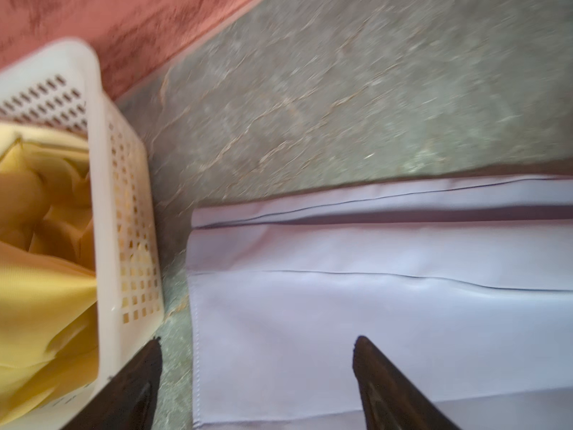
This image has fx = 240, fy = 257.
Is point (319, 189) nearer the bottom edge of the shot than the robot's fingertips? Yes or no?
no
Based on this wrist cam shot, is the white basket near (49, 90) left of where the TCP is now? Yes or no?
yes
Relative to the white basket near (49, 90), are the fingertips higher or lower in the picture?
lower
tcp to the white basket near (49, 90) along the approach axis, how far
18.0 centimeters
